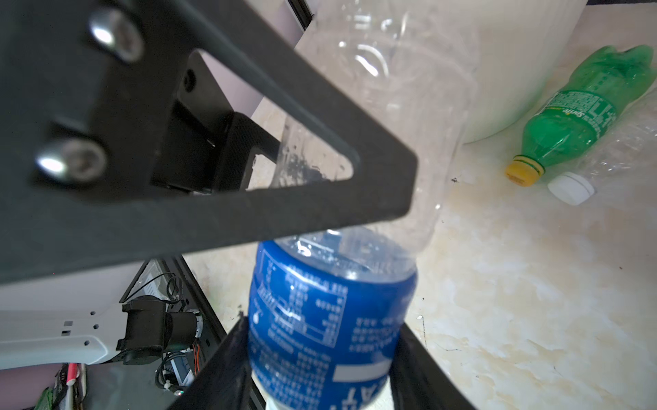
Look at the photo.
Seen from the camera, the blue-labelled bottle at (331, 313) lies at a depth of 6.2 cm.
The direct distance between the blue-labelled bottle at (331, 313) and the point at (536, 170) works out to 30.8 cm.
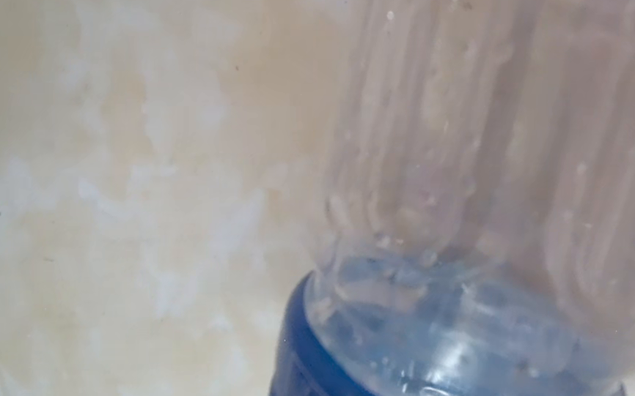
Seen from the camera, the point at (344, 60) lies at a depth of 12.5 cm.
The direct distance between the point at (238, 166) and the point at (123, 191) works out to 3.9 cm.
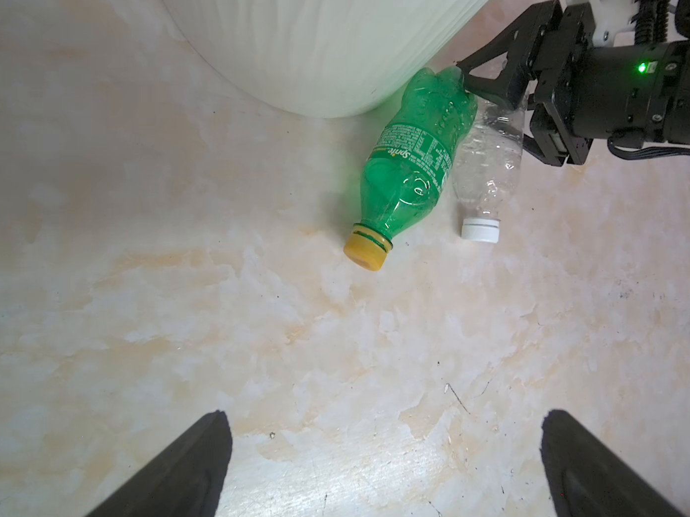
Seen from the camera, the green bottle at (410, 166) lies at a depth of 22.2 cm.
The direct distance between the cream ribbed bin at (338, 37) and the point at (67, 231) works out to 19.1 cm.
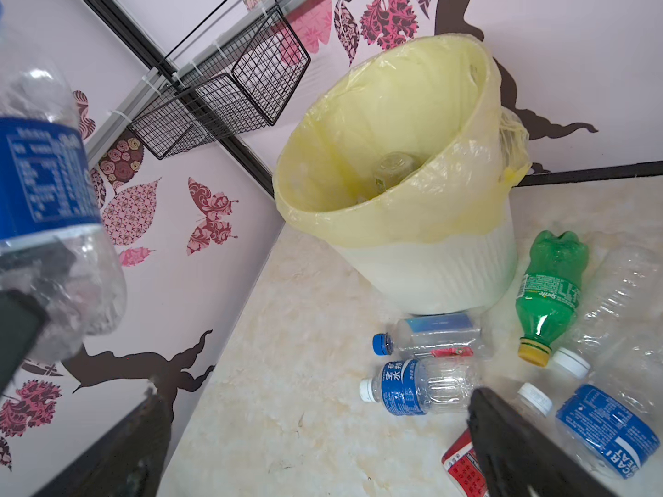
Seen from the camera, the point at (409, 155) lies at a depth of 51.2 cm.
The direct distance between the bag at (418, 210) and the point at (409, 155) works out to 27.5 cm.
